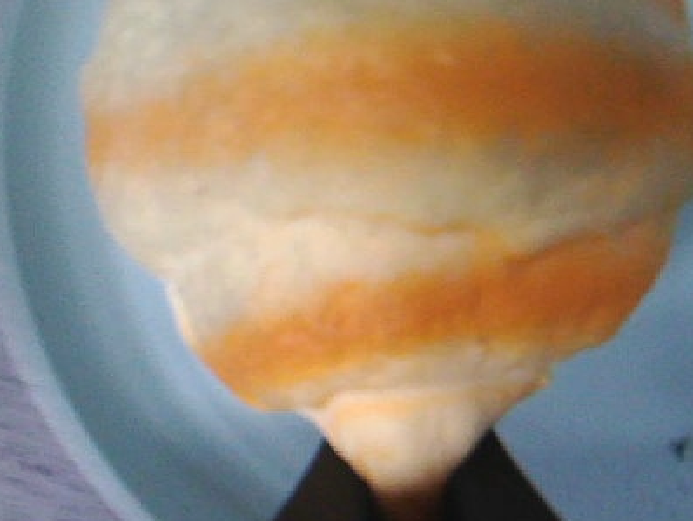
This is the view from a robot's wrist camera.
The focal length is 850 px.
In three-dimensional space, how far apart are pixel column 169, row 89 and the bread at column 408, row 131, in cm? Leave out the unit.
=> 2.8
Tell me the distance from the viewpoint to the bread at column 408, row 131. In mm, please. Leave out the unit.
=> 89
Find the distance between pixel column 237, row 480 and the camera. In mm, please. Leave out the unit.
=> 185
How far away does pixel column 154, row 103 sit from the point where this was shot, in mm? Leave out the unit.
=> 97
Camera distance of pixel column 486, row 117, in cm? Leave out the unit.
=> 9.1
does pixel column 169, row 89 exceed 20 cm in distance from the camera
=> No.
